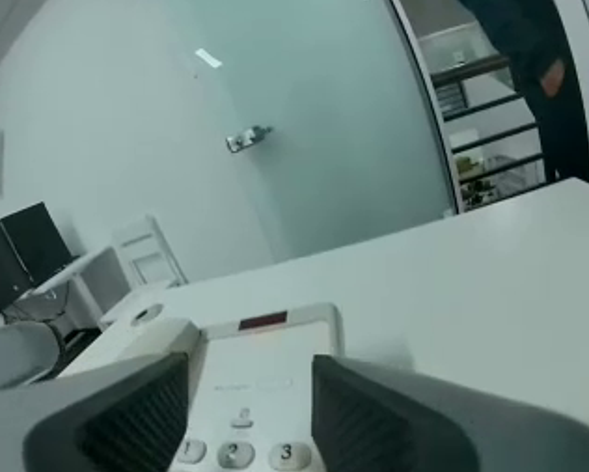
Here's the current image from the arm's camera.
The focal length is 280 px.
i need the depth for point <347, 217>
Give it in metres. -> Estimated at 1.34 m.
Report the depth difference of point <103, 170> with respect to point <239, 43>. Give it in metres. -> 0.37 m behind.
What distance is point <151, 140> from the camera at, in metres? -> The depth is 1.34 m.
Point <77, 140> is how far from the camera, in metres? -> About 1.41 m from the camera.
